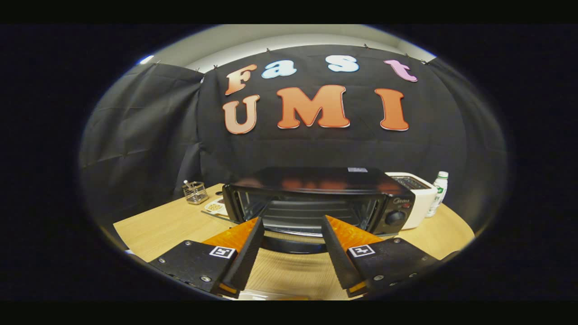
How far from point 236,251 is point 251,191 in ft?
0.685

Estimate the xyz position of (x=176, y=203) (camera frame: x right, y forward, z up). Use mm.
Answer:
(-602, 567, -209)

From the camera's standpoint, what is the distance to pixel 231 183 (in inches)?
11.87

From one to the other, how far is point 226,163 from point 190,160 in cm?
35.9

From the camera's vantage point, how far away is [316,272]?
232mm

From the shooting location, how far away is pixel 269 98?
2.625 ft

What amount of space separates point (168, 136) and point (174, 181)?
424 mm

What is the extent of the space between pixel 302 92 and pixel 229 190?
717mm

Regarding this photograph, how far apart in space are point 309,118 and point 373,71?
52.6cm

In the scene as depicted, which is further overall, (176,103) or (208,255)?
(176,103)

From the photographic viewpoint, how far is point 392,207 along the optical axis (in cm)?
19.3

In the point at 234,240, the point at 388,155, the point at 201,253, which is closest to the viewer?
the point at 201,253

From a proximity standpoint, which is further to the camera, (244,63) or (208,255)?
(244,63)

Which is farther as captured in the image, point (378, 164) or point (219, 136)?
point (219, 136)

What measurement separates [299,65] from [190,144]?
1.080 metres

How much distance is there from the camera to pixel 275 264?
261 millimetres

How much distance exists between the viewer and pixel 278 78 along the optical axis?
2.446 feet

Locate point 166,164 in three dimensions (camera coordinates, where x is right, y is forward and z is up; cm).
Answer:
(-99.4, 85.0, 4.0)

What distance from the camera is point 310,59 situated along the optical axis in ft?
2.124

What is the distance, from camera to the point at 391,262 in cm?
5.2

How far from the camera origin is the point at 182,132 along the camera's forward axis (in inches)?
37.10

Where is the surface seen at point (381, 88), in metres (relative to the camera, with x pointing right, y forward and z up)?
(0.482, 0.585, 0.499)

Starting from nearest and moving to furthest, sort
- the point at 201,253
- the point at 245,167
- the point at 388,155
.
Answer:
the point at 201,253, the point at 388,155, the point at 245,167
